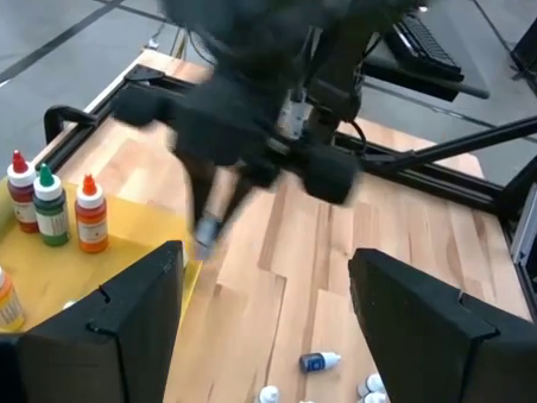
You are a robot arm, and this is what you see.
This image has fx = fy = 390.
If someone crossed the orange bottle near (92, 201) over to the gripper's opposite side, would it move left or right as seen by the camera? right
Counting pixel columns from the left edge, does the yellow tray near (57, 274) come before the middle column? yes
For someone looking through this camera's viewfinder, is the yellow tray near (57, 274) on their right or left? left
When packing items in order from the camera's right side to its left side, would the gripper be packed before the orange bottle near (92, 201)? yes
